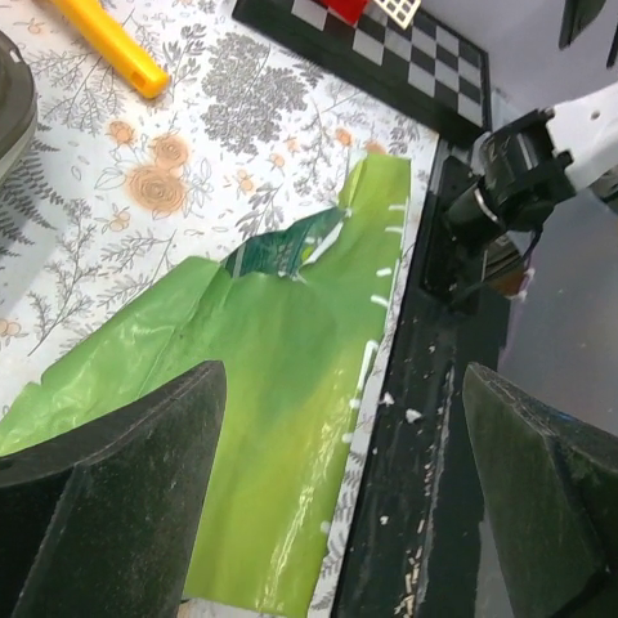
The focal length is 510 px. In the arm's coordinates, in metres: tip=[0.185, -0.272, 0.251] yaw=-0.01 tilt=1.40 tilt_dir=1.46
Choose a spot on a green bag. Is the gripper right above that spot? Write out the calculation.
Green bag: pixel (289, 335)
Where the gripper would land: (293, 408)
Gap right in the picture ≈ 0.000 m
Gap up in the picture ≈ 0.032 m
Picture right, in the arm's axes = (cos(yaw), sin(yaw)) = (cos(-0.01), sin(-0.01)) = (1.000, -0.010)
Picture up, in the arm's axes = (-sin(yaw), cos(yaw)) = (0.010, 1.000)
Move = gap right × picture right + gap up × picture up = 0.000 × (1.000, -0.010) + 0.032 × (0.010, 1.000) = (0.000, 0.032) m
Goal = tip + move = (0.185, -0.272) + (0.000, 0.032) = (0.185, -0.240) m
Distance to move = √(0.000² + 0.032²) = 0.032 m
Lined up (within 0.02 m)? 0.032 ≥ 0.02, so no
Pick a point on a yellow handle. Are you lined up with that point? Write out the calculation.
Yellow handle: pixel (146, 67)
Where the gripper would land: (293, 408)
Gap right in the picture ≈ -0.085 m
Gap up in the picture ≈ 0.315 m
Picture right, in the arm's axes = (cos(yaw), sin(yaw)) = (cos(-0.01), sin(-0.01)) = (1.000, -0.010)
Picture up, in the arm's axes = (-sin(yaw), cos(yaw)) = (0.010, 1.000)
Move = gap right × picture right + gap up × picture up = -0.085 × (1.000, -0.010) + 0.315 × (0.010, 1.000) = (-0.082, 0.316) m
Goal = tip + move = (0.185, -0.272) + (-0.082, 0.316) = (0.103, 0.044) m
Distance to move = √((-0.082)² + 0.316²) = 0.326 m
Lined up (within 0.02 m)? 0.326 ≥ 0.02, so no
